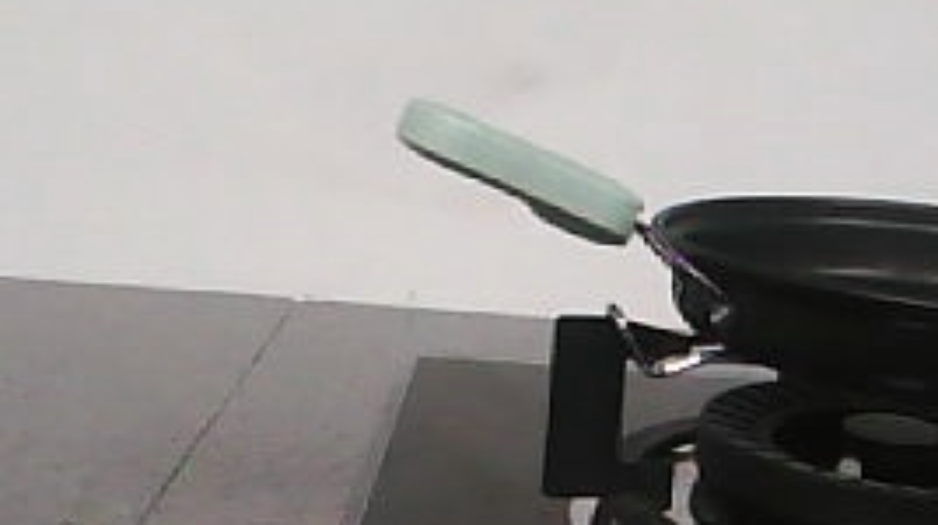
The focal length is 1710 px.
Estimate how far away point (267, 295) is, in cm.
75.2
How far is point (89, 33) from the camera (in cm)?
72.3
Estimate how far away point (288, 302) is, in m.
0.738
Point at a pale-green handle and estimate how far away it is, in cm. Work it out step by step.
Position in the image: (516, 169)
Endpoints: (402, 113), (637, 230)
Size in pixels = sqrt((637 - 402)^2 + (230 - 113)^2) = 263 px
Actual size: about 6.2 cm
Depth = focal length * actual size / size in pixels = 1710 * 6.2 / 263 = 40.3 cm
